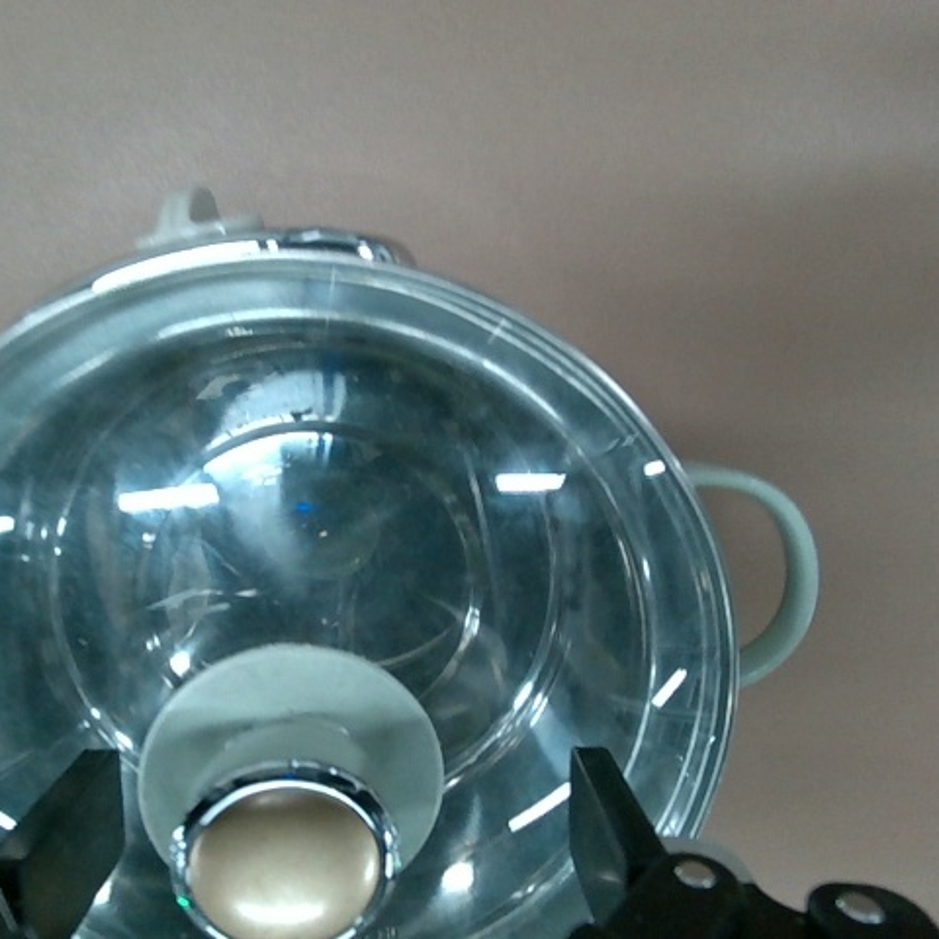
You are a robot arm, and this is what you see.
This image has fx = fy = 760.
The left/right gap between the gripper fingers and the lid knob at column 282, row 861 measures 0.4 inches left.
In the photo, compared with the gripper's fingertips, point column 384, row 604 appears higher.
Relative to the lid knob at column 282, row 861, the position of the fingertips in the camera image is higher.
